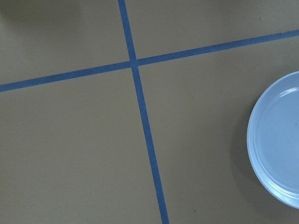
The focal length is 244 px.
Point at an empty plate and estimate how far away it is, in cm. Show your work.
Position in the image: (294, 140)
Endpoints: (291, 73), (291, 206)
Size in the image = 206 - 73 = 133 px
Physical size ~ 19.1 cm
Depth = focal length * physical size / size in the image = 244 * 19.1 / 133 = 35.0 cm
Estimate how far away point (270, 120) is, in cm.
36.5
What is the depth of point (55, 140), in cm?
34.6
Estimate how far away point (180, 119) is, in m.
0.36
